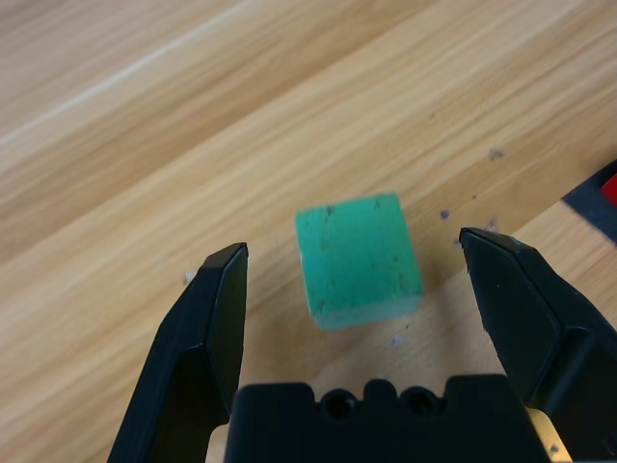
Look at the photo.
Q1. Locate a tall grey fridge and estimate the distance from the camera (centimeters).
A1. I can't spot any tall grey fridge.

Q2. Estimate how far from the lens the spot at 13,260 is. No need to be exact.
A2. In this image, the depth of the spot at 13,260 is roughly 20 cm.

Q3. Where in the image do you see the green block, and how far from the camera (in centimeters)?
A3. 358,258, 13 cm

